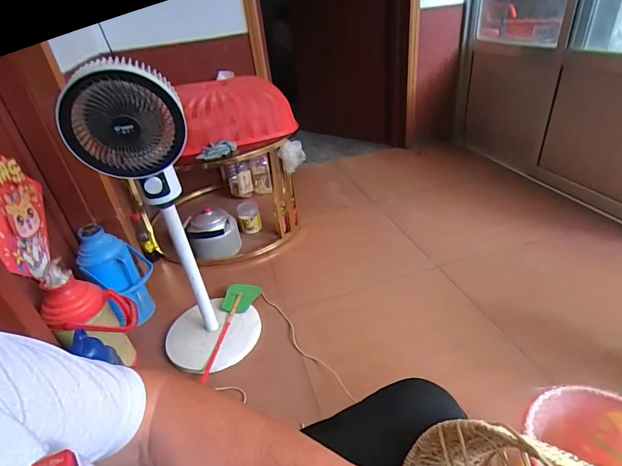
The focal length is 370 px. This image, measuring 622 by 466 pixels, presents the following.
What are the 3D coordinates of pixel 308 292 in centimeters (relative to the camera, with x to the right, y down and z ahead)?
(-0.8, 21.6, 132.4)

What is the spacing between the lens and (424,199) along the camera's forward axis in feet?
5.955

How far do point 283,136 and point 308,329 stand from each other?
690 millimetres

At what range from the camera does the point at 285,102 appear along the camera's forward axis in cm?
132.4

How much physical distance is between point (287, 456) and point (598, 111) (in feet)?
5.677

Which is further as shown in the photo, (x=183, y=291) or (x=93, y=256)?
(x=183, y=291)

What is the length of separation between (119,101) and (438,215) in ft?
4.742

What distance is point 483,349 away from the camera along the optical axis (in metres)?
1.110

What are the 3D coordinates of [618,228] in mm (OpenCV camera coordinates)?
(1231, -17, 1477)

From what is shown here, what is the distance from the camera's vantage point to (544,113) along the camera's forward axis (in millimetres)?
1805

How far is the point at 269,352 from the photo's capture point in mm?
1094

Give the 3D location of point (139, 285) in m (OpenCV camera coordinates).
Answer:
(-0.554, 0.170, 1.192)

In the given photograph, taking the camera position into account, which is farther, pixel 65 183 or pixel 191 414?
pixel 65 183

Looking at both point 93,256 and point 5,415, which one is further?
point 93,256

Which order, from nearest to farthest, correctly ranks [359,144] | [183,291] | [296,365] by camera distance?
[296,365] < [183,291] < [359,144]

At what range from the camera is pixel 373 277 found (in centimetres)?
132.3

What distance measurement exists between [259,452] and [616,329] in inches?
46.17

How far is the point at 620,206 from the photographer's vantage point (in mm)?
1484

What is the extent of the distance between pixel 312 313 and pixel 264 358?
9.50 inches

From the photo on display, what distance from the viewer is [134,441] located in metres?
0.324

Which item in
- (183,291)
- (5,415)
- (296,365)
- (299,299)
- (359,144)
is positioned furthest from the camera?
(359,144)

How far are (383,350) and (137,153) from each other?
0.856m

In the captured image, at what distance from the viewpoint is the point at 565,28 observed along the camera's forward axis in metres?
1.612
